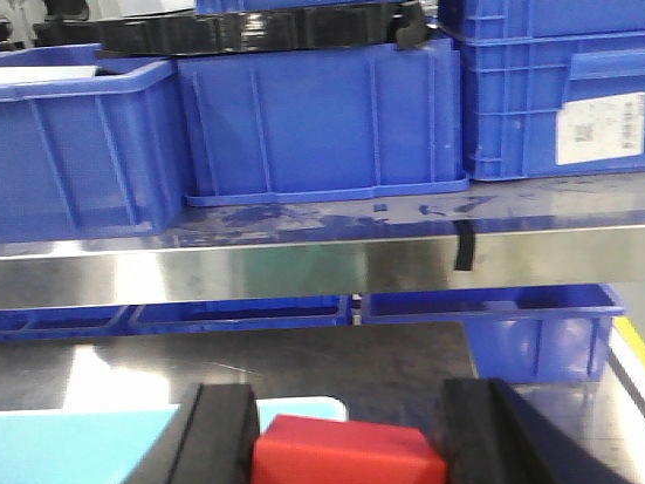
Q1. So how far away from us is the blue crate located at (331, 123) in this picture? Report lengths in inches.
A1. 27.4 inches

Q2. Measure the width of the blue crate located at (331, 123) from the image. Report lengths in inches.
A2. 6.8 inches

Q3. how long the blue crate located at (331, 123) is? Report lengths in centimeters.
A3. 32.5 centimeters

